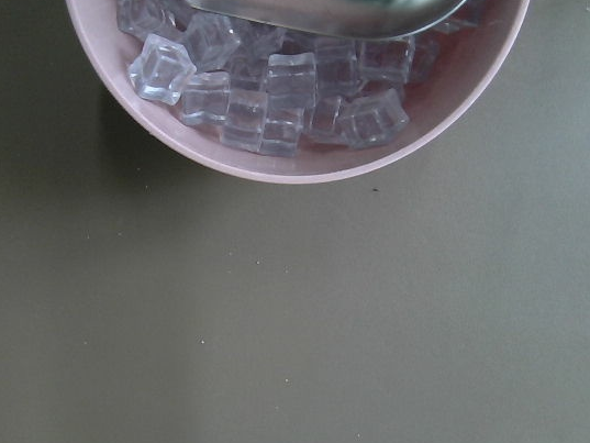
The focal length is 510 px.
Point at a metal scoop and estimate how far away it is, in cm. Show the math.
Pixel: (338, 10)
Opposite edges: (209, 10), (454, 10)
Apparent size = 454 - 209 = 245 px
Actual size ≈ 11.0 cm
Distance from the camera = focal length × actual size / apparent size = 510 × 11.0 / 245 = 22.9 cm
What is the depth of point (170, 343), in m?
0.330
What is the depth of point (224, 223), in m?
0.322
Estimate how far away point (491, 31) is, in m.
0.227
